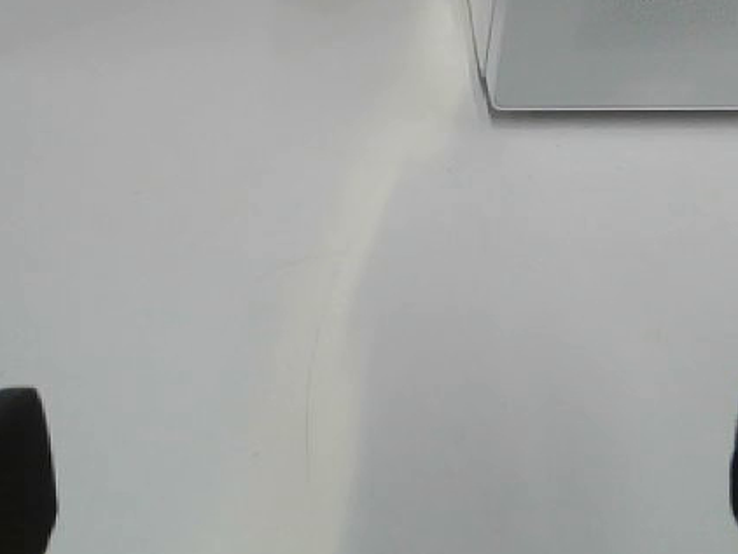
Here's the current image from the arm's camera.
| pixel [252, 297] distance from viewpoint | 46.2 centimeters |
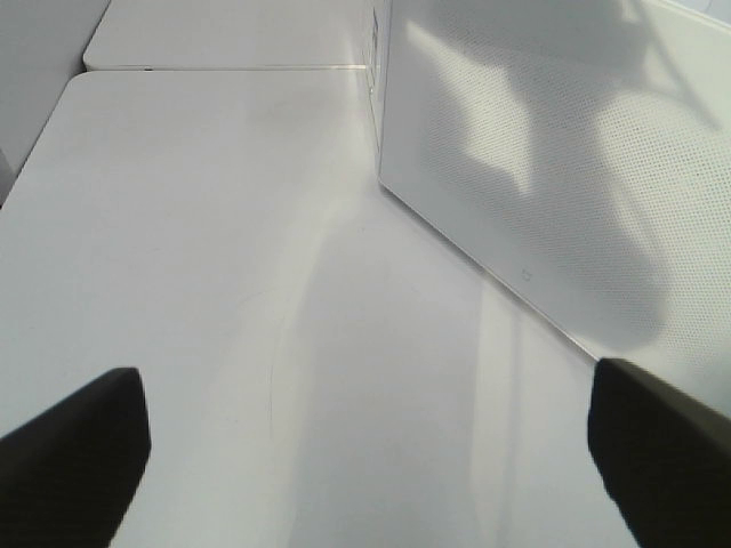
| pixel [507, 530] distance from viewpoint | 34.1 centimeters |
